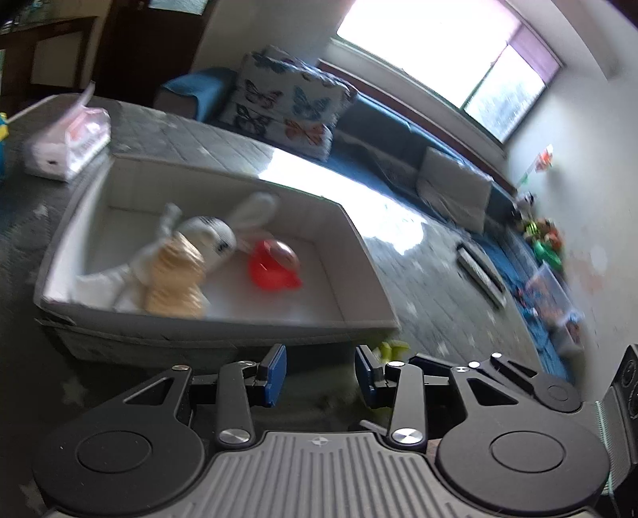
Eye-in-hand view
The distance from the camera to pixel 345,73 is six feet.
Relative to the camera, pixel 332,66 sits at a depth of six feet.
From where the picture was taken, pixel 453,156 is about six feet away.
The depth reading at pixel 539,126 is seven feet.
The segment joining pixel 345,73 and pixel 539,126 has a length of six feet.
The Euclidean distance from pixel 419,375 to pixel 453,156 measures seven feet.
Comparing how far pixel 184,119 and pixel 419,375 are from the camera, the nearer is pixel 419,375.
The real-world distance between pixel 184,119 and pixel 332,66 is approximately six feet.
